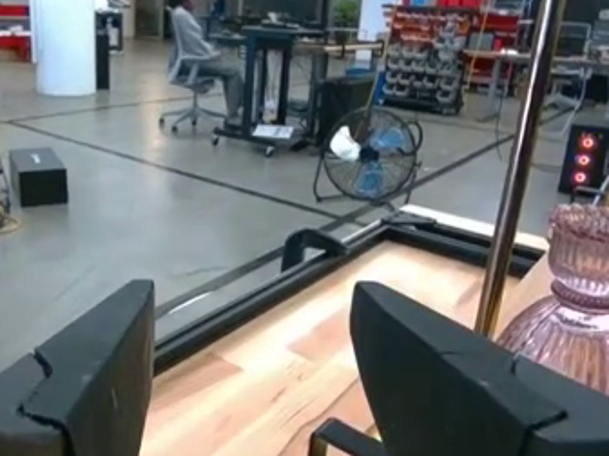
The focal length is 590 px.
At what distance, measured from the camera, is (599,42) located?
5.161 metres

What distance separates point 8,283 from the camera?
2.289 m

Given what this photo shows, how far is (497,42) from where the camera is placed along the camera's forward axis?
5427mm

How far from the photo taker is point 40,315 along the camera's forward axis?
2101 millimetres

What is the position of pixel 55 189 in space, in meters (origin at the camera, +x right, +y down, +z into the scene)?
(-1.418, -0.220, 3.156)

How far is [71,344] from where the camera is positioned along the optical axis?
0.074 meters

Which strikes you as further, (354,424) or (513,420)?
(354,424)

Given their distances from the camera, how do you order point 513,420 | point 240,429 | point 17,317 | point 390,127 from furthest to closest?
point 390,127, point 17,317, point 240,429, point 513,420

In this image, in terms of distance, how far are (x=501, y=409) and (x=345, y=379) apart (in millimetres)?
435

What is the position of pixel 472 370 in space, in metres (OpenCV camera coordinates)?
(0.020, 0.017, 0.075)

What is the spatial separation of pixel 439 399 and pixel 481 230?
765 mm

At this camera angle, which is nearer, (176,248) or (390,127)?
(176,248)

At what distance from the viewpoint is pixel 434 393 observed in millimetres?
81

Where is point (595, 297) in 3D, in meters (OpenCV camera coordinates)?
(0.106, 0.026, 0.241)

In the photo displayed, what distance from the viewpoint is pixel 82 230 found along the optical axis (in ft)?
9.232

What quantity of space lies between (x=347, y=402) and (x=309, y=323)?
0.114m

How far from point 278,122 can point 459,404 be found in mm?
4519

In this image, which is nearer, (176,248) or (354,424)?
(354,424)

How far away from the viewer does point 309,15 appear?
4.223m

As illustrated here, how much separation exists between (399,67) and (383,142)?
176.2 centimetres

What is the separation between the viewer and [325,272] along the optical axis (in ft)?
2.204

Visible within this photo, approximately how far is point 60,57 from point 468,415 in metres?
5.493

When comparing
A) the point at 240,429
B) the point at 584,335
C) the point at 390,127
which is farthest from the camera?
the point at 390,127
